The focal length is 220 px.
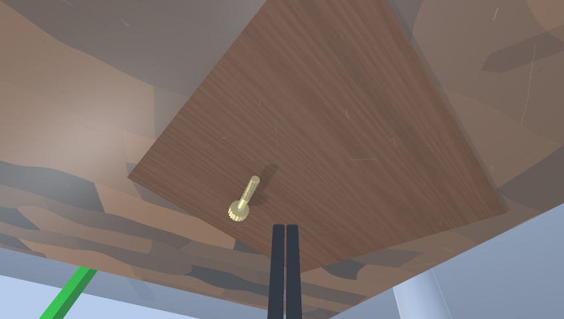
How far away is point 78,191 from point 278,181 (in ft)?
0.755

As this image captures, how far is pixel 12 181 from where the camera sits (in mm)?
248

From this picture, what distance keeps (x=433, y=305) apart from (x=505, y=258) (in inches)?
73.31

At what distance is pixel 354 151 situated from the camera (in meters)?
0.169

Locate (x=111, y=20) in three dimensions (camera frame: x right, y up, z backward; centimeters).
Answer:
(-10.0, 8.1, -12.9)

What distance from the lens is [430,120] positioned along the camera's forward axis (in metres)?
0.146

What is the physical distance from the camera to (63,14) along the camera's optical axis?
129mm

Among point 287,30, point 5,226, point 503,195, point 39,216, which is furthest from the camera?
point 5,226

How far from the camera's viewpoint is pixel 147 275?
0.396 metres

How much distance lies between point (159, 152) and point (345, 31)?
171 millimetres

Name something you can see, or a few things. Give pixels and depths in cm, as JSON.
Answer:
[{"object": "bolt", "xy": [239, 209], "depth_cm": 21.0}]

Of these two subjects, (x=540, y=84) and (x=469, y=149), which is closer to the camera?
(x=540, y=84)

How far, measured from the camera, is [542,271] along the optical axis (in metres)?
1.666

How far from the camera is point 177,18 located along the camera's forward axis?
12.4cm

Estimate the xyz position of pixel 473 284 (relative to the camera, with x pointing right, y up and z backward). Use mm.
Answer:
(1664, -1082, -1907)

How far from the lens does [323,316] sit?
43.9 centimetres

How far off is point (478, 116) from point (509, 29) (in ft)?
0.166

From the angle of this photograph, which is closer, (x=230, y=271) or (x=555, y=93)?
(x=555, y=93)
